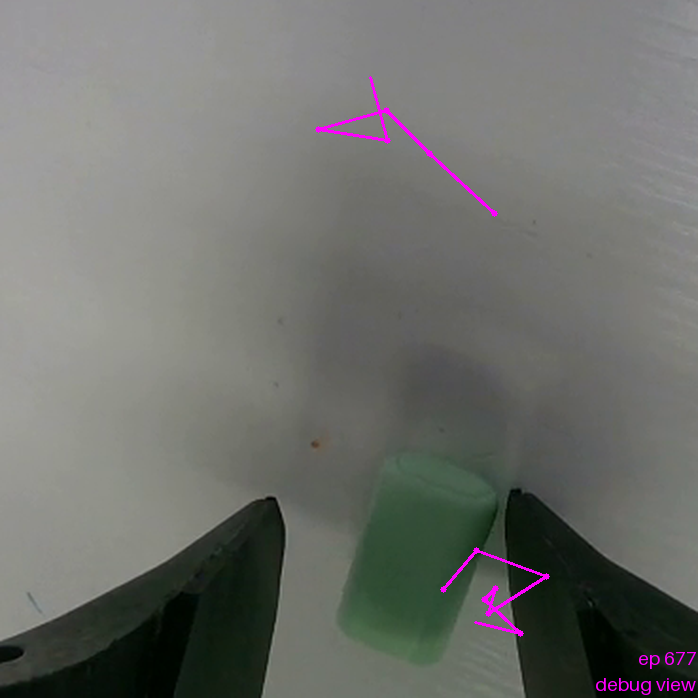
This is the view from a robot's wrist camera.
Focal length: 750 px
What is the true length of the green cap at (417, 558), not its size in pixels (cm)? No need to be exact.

4 cm

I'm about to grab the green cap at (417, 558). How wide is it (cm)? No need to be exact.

2 cm

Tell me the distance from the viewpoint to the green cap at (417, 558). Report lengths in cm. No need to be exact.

15 cm

